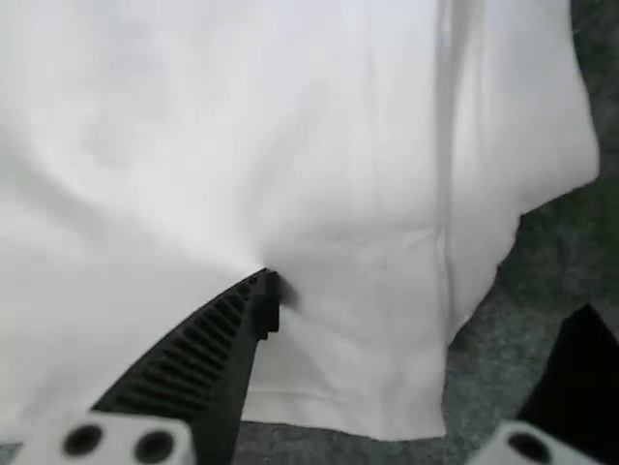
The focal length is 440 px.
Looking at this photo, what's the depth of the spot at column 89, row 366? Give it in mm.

It's 144mm away.

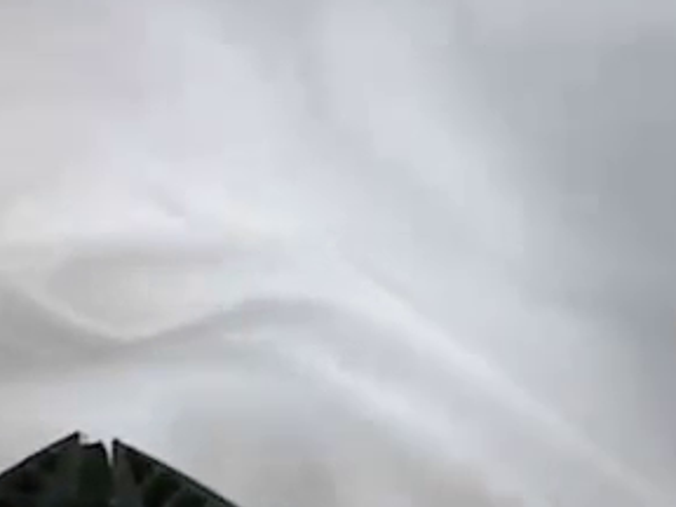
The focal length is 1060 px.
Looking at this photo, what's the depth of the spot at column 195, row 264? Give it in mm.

It's 136mm away.

